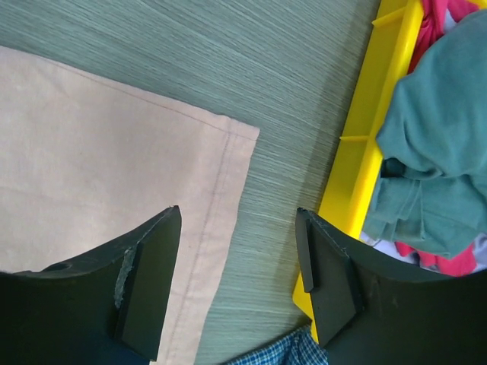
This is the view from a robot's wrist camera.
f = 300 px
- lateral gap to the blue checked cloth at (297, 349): right: 2.1 inches
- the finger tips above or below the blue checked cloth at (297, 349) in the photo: above
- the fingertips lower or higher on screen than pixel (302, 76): lower
